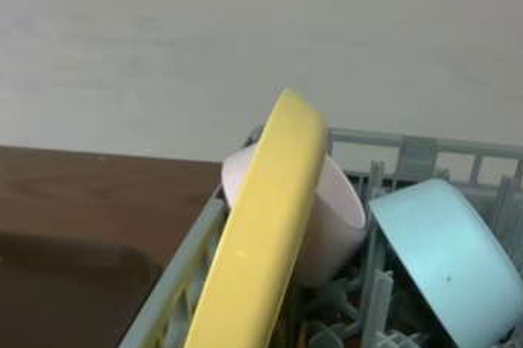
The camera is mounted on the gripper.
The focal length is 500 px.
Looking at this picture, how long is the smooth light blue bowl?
100 millimetres
